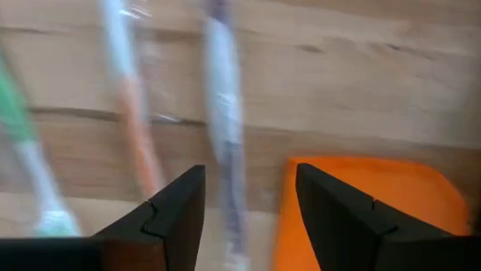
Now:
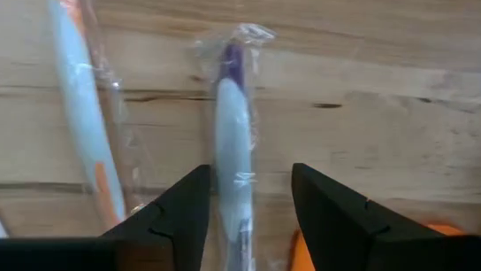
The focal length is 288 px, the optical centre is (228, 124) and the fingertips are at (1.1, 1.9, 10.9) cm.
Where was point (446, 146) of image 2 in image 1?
[415, 90]
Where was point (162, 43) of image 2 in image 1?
out of view
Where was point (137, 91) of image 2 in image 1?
[149, 32]
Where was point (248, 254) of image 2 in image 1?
[240, 182]
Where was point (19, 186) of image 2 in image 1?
[58, 111]
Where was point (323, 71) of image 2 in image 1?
[304, 19]
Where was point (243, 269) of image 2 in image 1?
[235, 198]
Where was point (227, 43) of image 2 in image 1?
out of view
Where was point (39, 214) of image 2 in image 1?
[72, 138]
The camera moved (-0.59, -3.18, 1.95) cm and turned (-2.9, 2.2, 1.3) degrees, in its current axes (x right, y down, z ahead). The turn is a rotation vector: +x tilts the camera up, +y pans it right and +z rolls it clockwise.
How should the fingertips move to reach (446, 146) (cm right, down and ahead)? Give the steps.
Match in image 1: (415, 90)
Lens distortion: small
Without the rotation = (415, 90) rotated by (2.9, -2.2, -1.3) degrees = (400, 72)
Parallax in y = 72 − 146 = -74 px
Pixels from centre = 72 − 124 = -52 px
Depth = (focal length × move down − pixels from centre × move ahead) / parallax = (288 × (-3.18) − (-52) × 1.95) / (-74) = (-915.84 − (-101.4)) / (-74) = -814.44 / (-74) = 11.0 cm
Right of the camera ≈ 8.5 cm
Down from the camera ≈ 0.9 cm
Offset = (right, down, depth) − fingertips = (8.5, 0.9, 11.0) − (1.1, 1.9, 10.9) = (7.4, -1.0, 0.1) cm
Is that point where the fingertips would close? no
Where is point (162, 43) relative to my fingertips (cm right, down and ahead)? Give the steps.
Match in image 1: out of view, so can't triangulate
Depth ≈ 9.0 cm
Right of the camera = (x − centre x) × depth / focal length = (162 − 228) × 9.0 / 288 = -2.1 cm
Down from the camera = (y − centre y) × depth / focal length = (43 − 124) × 9.0 / 288 = -2.5 cm
Offset = (right, down, depth) − fingertips = (-2.1, -2.5, 9.0) − (1.1, 1.9, 10.9) = (-3.2, -4.4, -1.9) cm
Is that point where the fingertips would close? no
